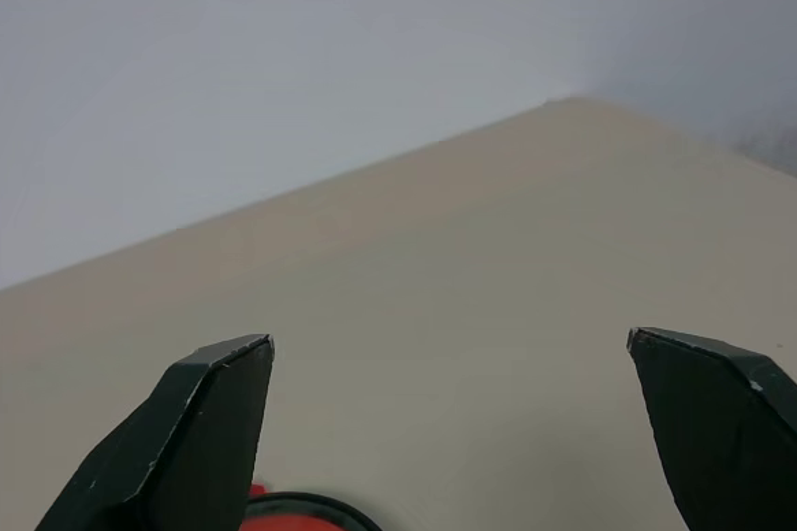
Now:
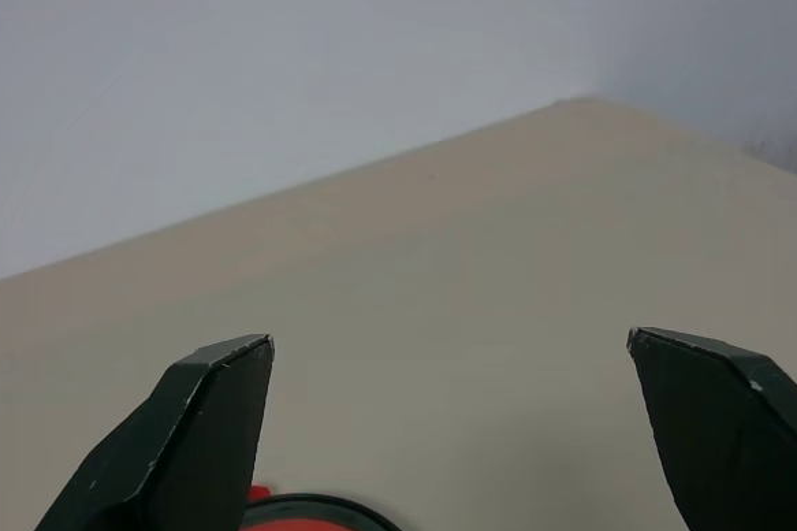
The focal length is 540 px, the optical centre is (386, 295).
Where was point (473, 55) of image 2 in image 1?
[465, 54]
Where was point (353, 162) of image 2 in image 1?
[345, 161]
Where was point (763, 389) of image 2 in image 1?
on the gripper
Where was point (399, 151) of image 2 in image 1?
[392, 150]
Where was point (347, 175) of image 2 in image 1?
[340, 175]
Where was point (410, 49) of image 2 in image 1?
[402, 48]
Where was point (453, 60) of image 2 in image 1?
[445, 59]
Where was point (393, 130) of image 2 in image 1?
[385, 130]
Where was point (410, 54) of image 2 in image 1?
[402, 53]
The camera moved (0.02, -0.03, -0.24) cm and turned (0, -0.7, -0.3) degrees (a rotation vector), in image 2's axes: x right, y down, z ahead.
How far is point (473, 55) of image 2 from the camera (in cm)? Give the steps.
Same point in image 1: (465, 54)
Lens distortion: small
With the camera's turn undone = (465, 54) rotated by (0, 0.7, 0.3) degrees = (473, 54)
Shift in y = 54 - 55 = -1 px, too small to triangulate
Depth by eye ~ 55.5 cm
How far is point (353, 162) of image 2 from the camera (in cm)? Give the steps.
Same point in image 1: (345, 161)
Lens distortion: small
With the camera's turn undone = (345, 161) rotated by (0, 0.7, 0.3) degrees = (352, 161)
Shift in x = 352 - 353 = -1 px, too small to triangulate
Depth by eye ~ 57.6 cm
